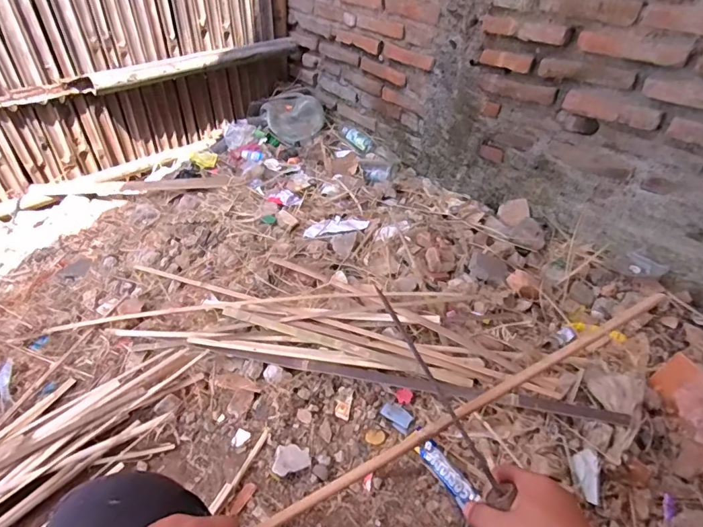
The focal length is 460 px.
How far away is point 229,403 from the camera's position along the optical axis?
3.070ft

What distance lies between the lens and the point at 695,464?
0.843 meters

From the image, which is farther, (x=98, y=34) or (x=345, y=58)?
(x=345, y=58)

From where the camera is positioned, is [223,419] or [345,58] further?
[345,58]

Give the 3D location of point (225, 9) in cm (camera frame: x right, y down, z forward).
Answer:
(-43.4, -87.2, 155.7)

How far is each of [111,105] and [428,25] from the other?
3.306ft

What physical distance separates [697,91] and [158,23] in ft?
4.795

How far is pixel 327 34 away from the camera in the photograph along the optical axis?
5.408 ft

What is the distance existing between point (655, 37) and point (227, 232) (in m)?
1.133

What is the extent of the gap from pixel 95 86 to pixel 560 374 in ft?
4.775

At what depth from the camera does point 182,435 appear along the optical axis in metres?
0.915

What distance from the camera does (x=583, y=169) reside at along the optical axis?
124.8cm

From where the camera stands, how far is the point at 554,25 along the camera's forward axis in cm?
113.4

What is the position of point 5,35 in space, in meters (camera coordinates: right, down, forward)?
(-0.926, -0.611, 1.183)

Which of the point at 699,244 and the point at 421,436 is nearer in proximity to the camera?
the point at 421,436

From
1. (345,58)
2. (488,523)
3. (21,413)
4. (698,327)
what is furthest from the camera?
(345,58)

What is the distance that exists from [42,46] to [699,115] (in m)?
1.662

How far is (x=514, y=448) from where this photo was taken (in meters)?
0.871

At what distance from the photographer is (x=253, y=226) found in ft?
4.430

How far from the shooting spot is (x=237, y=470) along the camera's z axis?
85.5 cm

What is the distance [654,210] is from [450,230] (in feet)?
1.613

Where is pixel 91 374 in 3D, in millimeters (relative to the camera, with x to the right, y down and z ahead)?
(-588, 251, 1007)

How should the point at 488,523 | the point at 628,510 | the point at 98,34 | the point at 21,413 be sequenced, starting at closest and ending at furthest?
the point at 488,523
the point at 628,510
the point at 21,413
the point at 98,34
